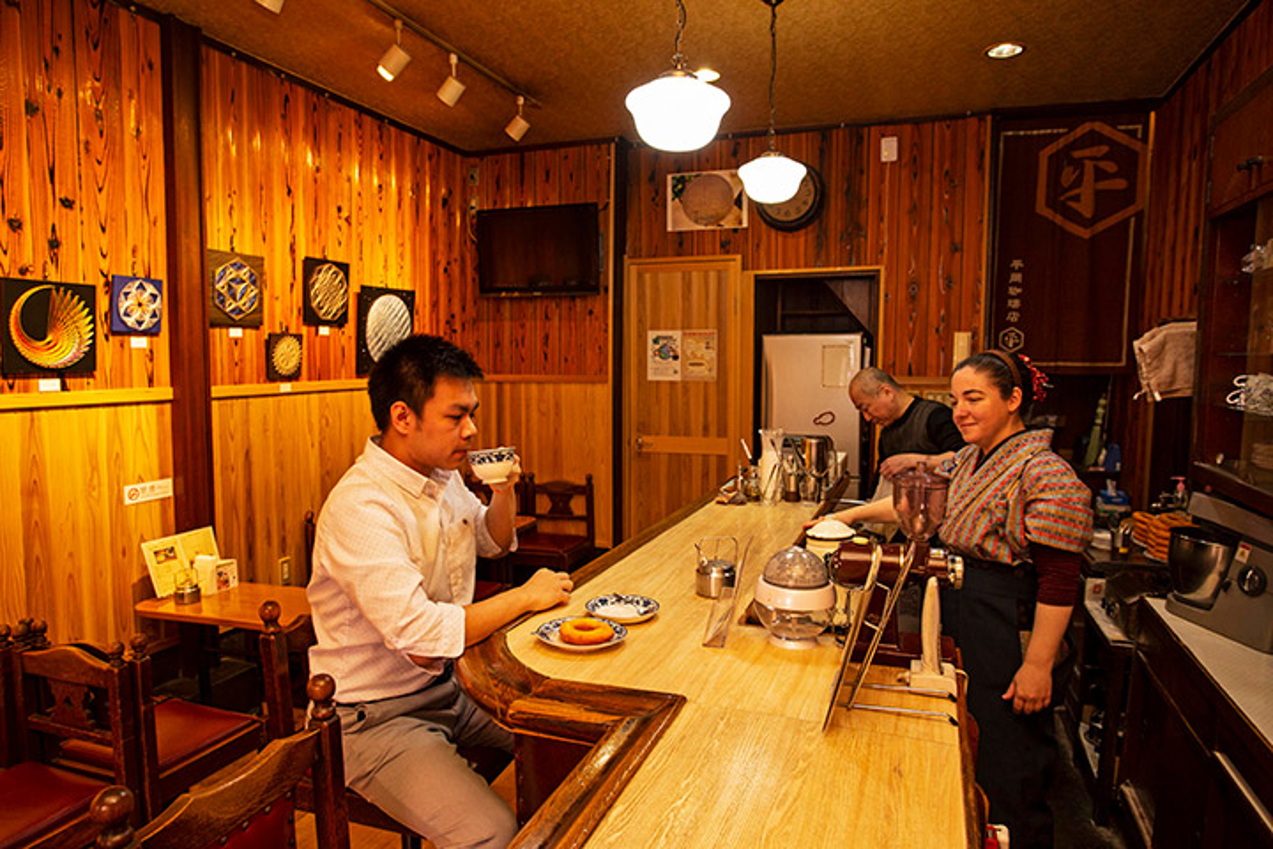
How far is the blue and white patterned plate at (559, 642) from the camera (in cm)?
164.2
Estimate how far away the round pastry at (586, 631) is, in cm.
162.2
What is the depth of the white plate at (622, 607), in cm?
181.1
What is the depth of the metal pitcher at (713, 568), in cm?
194.3
